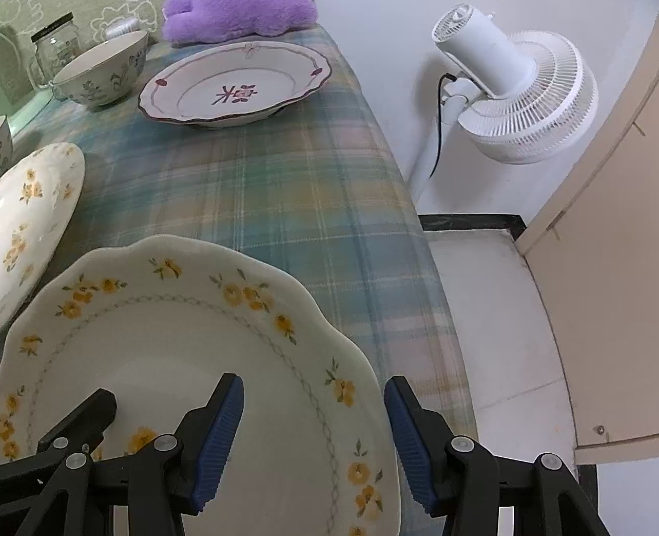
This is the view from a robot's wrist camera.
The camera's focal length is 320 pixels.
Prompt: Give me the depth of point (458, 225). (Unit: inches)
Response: 43.5in

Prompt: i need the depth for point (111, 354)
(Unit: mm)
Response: 123mm

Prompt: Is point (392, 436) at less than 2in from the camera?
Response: nope

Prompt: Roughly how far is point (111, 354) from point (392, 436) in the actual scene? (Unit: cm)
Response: 13.2cm

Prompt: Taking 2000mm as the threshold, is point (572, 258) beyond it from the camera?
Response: nope

